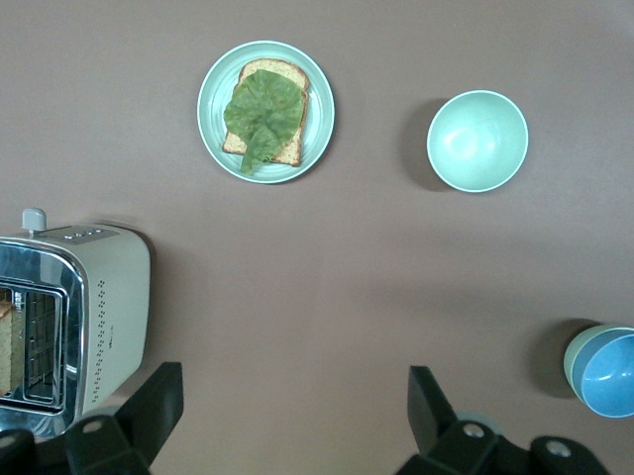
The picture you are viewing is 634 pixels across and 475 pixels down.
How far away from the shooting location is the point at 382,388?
63.2 cm

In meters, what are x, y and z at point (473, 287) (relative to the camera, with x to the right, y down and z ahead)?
(0.240, 0.072, 0.601)

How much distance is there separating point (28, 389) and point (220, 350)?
0.840ft

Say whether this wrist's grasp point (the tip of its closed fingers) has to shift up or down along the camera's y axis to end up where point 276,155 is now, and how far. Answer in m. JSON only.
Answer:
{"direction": "up", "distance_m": 0.187}

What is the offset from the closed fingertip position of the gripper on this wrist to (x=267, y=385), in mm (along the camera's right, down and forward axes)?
(-77, 179, 478)

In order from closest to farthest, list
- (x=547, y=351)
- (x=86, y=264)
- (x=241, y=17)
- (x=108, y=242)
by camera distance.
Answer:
1. (x=86, y=264)
2. (x=108, y=242)
3. (x=241, y=17)
4. (x=547, y=351)

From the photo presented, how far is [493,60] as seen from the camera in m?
0.550

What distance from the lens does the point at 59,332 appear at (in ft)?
1.497

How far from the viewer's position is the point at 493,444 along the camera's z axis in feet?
0.326

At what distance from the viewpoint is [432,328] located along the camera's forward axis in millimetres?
614

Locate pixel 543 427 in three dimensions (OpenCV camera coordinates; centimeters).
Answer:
(37.0, 30.9, 63.0)

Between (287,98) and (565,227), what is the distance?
1.505ft

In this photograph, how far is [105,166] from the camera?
0.599 meters

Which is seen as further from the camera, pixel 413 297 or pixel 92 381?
pixel 413 297

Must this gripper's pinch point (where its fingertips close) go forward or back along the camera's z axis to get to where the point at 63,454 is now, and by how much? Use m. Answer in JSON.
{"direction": "back", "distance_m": 0.065}

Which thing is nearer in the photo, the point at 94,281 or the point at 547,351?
the point at 94,281

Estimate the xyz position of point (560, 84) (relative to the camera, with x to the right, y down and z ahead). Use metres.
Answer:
(0.348, -0.228, 0.551)

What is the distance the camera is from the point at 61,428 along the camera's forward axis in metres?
0.477

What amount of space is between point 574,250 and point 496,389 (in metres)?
0.253

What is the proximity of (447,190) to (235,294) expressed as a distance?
370mm

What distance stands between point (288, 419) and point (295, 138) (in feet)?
1.514

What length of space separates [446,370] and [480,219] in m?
0.251

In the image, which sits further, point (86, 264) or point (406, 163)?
point (406, 163)

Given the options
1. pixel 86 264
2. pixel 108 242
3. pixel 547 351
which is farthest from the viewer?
pixel 547 351

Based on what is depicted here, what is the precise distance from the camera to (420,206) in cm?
58.7

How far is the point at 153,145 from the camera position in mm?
591

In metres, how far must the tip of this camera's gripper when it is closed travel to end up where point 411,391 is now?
0.049
